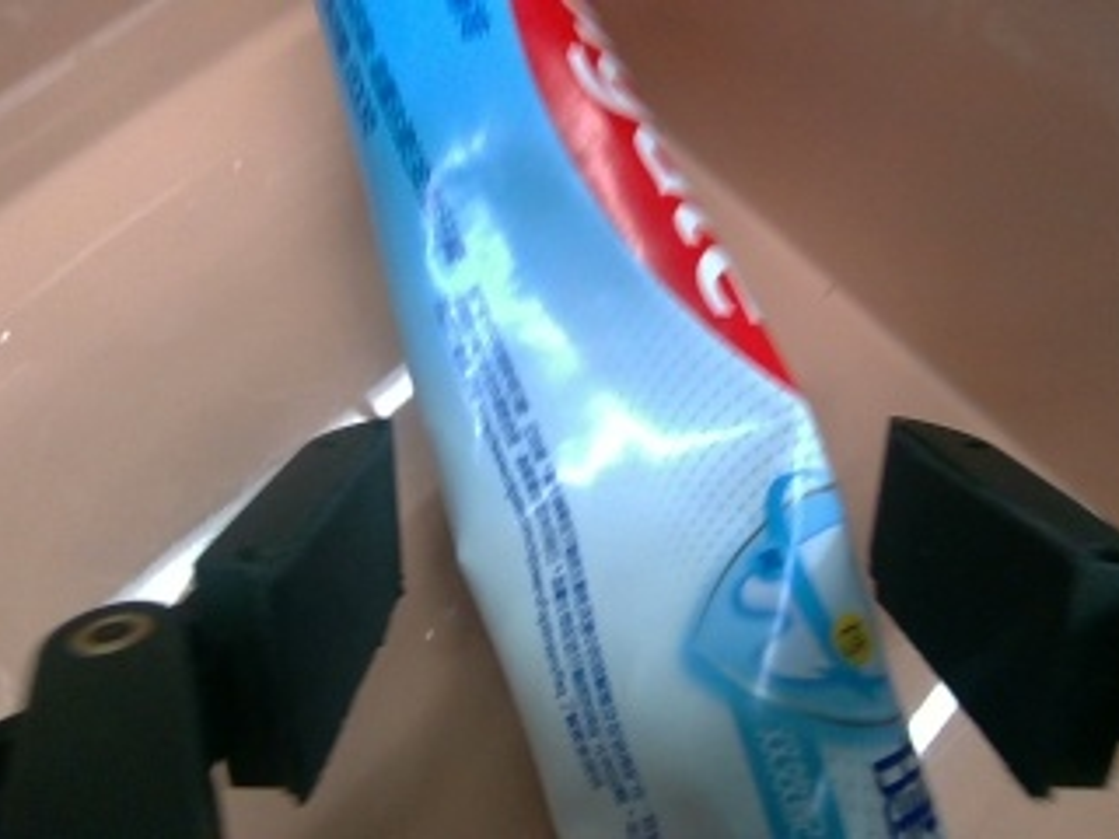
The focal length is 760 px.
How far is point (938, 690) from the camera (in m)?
0.113
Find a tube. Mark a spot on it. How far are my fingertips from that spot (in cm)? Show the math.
Where the fingertips would meet: at (639, 463), depth ≈ 11.2 cm
Tube: at (617, 435), depth ≈ 9.5 cm
Forward = object depth - fingertip depth = 9.5 - 11.2 = -1.7 cm
Right of the fingertips ≈ -0.4 cm
Down from the fingertips ≈ -0.5 cm
Total distance = √(forward² + right² + down²) = √((-1.7)² + (-0.4)² + (-0.5)²) = 1.8 cm
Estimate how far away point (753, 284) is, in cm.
13.1
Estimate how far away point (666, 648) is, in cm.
8.5
